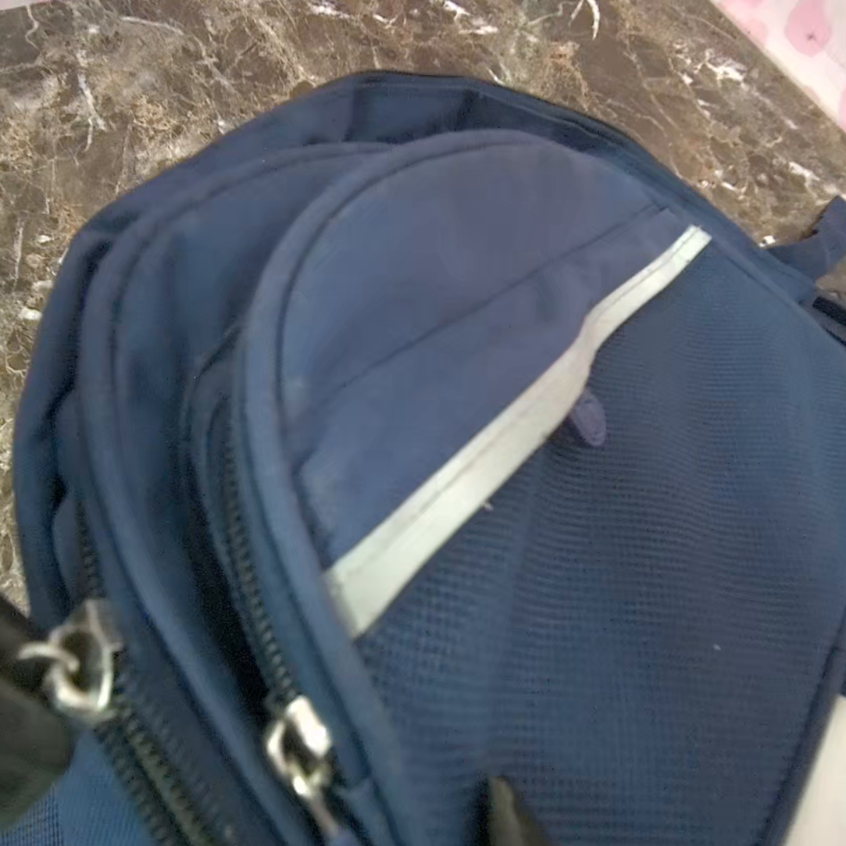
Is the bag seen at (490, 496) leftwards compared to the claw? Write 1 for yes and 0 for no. 0
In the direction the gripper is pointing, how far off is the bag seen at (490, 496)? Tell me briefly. Roughly 0.027 m ahead of the tips.
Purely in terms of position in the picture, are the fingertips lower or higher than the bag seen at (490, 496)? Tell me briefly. The fingertips are lower in the picture.
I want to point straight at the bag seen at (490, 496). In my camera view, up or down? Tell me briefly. It has to go up to point at the bag seen at (490, 496).
